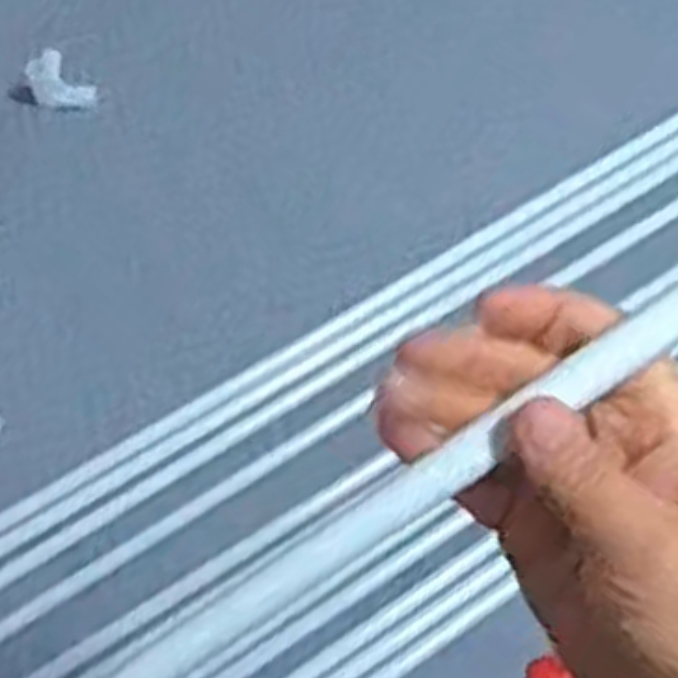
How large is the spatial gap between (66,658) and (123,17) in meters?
0.571

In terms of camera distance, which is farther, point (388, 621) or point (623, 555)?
point (388, 621)

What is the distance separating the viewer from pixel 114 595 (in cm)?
95.1

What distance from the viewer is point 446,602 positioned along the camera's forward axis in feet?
3.146

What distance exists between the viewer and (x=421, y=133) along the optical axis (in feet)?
3.821

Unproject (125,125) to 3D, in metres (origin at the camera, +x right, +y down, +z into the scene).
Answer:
(-0.186, -0.186, 1.096)

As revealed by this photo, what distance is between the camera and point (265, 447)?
39.56 inches

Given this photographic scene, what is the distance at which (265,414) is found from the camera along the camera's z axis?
1011 mm

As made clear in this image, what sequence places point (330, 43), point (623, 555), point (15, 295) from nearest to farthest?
point (623, 555), point (15, 295), point (330, 43)

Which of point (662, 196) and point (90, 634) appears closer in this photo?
point (90, 634)

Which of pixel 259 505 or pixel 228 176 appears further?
pixel 228 176

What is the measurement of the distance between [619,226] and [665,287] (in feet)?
0.211

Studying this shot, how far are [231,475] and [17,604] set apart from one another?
189 mm

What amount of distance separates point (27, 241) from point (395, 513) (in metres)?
0.377

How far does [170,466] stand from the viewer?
991 mm

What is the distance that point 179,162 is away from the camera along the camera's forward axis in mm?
1097

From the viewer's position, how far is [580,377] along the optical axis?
38.3cm

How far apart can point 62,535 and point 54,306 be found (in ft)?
0.628

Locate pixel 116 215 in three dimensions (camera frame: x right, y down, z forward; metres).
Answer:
(-0.188, -0.105, 1.066)

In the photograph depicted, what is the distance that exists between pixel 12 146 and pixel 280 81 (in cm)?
25.3

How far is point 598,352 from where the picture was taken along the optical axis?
0.382 m

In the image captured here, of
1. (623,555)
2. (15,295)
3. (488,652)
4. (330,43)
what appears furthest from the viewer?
(330,43)

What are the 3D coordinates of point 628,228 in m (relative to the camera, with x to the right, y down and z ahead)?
(0.240, -0.093, 1.096)
